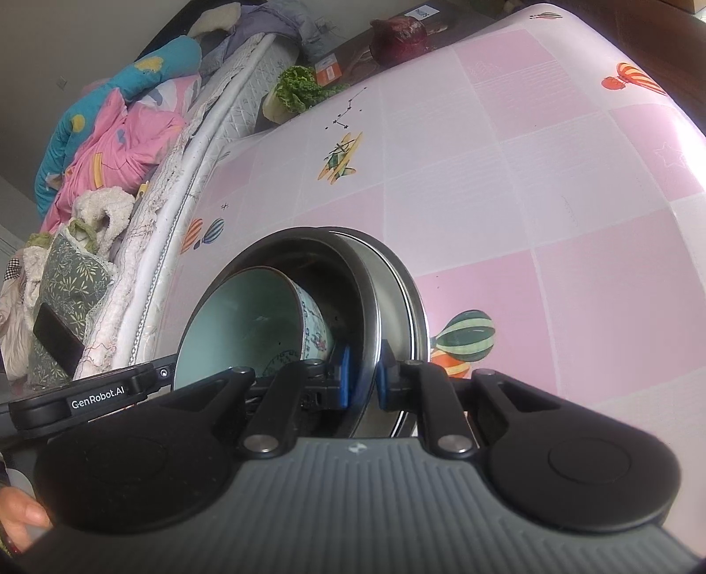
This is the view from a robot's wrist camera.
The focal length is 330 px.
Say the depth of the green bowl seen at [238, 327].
Approx. 191 millimeters.
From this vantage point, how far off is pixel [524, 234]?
Approx. 192 millimeters.
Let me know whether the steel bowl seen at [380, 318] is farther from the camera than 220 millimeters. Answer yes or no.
No.
